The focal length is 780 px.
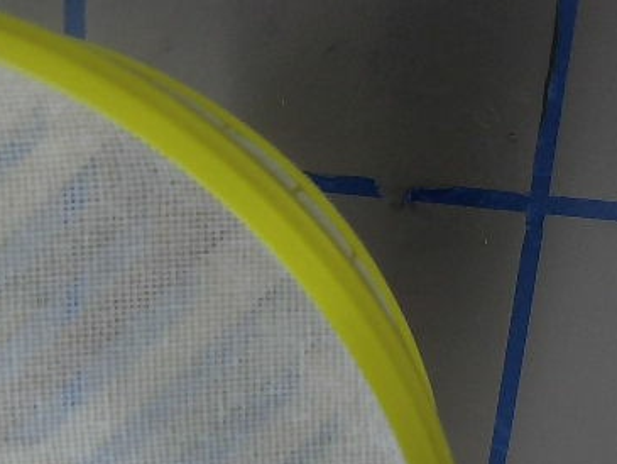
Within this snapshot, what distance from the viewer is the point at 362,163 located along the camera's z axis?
399mm

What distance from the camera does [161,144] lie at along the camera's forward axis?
0.355 feet

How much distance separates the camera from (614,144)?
0.388 meters

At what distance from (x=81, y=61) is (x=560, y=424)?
1.241 feet

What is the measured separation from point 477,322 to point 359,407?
0.918 ft

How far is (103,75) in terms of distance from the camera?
0.355 ft

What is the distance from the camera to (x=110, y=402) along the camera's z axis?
0.159 m

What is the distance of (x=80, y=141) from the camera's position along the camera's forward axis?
149mm

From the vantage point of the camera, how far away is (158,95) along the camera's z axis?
0.355ft

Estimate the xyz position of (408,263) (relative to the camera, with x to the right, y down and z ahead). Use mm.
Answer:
(52, 16, 408)

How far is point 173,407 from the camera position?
157mm

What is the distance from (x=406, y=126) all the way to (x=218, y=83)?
0.311 ft

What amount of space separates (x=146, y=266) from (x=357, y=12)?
264 millimetres

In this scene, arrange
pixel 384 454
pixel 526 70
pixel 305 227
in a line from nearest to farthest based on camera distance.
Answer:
pixel 305 227, pixel 384 454, pixel 526 70

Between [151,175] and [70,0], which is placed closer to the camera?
[151,175]

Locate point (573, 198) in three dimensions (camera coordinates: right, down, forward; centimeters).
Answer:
(13.7, -1.8, 39.5)

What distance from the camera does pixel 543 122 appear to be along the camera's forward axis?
38.9 cm

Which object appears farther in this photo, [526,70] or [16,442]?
[526,70]

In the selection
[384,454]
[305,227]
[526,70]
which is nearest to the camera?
[305,227]

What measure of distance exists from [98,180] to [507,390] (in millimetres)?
322

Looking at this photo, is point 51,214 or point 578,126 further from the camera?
point 578,126

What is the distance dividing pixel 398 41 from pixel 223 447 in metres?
0.274

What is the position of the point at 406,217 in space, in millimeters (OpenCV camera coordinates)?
(51, -8, 403)
